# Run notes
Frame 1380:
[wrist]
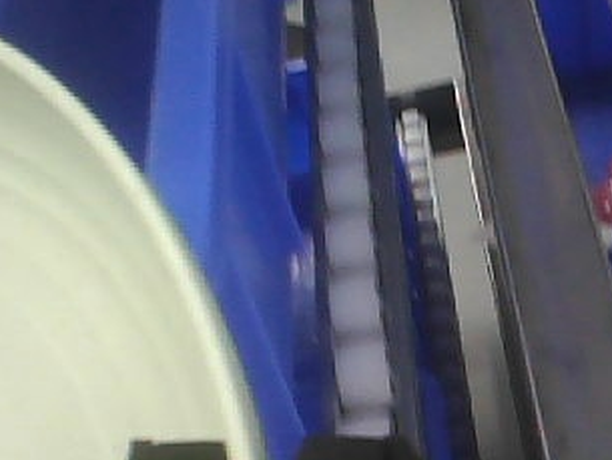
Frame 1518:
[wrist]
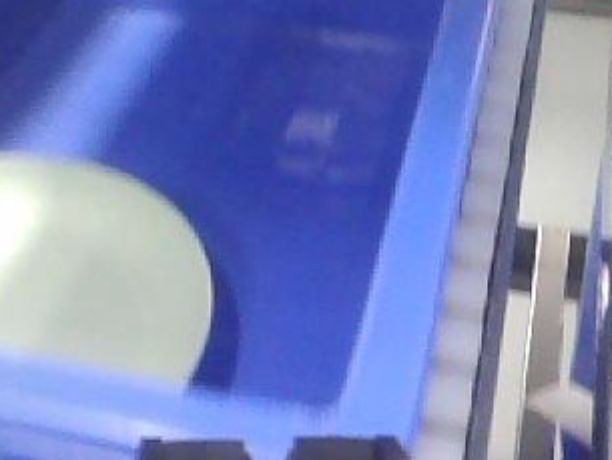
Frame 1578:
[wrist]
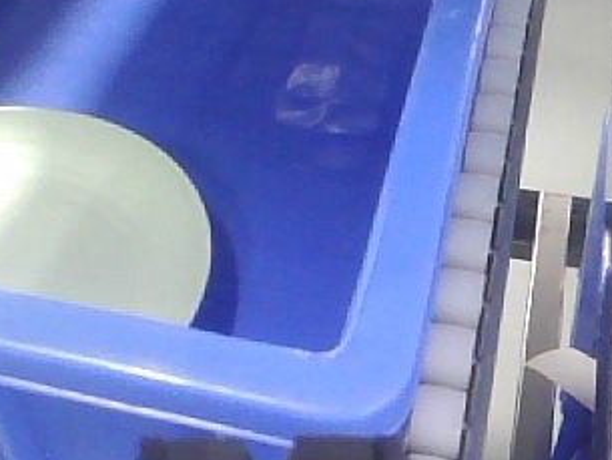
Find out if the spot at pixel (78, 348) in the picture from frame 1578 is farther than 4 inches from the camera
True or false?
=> true
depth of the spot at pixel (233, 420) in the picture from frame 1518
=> 9.1 inches, roughly.
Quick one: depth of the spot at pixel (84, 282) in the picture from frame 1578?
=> Maybe 18.1 inches.
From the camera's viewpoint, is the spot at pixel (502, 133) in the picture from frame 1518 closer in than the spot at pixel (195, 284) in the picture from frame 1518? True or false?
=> false
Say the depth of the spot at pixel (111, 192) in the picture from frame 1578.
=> 19.5 inches or so.
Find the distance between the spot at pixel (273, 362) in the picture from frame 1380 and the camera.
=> The depth is 11.7 inches.
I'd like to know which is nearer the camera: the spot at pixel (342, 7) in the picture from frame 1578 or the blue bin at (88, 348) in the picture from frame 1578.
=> The blue bin at (88, 348) in the picture from frame 1578 is closer to the camera.
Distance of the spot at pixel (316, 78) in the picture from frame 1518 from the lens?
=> I'd estimate 25.3 inches.
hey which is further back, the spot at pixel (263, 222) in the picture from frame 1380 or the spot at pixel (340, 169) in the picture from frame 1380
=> I'd go with the spot at pixel (340, 169) in the picture from frame 1380.
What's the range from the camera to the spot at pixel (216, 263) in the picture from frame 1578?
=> Close to 19.5 inches.
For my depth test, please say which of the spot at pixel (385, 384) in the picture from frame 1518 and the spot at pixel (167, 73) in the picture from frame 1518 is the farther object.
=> The spot at pixel (167, 73) in the picture from frame 1518 sits farther back.
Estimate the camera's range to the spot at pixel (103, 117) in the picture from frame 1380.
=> That's 22.0 inches.
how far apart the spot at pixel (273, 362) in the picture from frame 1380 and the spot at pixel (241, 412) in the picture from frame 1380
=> It's about 7.1 inches.
